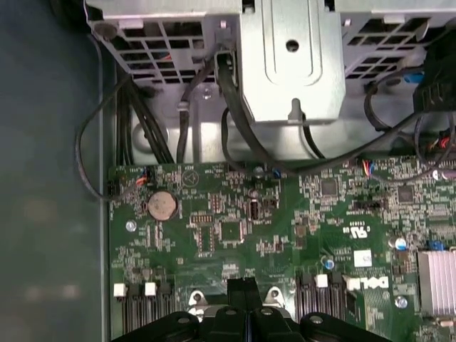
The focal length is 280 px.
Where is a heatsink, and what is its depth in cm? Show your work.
Pixel: (437, 265)
Opposite edges: (436, 251), (436, 315)
Size in the image = 315 − 251 = 64 px
Real size ≈ 4.4 cm
Depth = focal length × real size / size in the image = 280 × 4.4 / 64 = 19.2 cm
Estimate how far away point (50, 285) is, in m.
0.137
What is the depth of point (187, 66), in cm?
19.0
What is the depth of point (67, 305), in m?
0.151
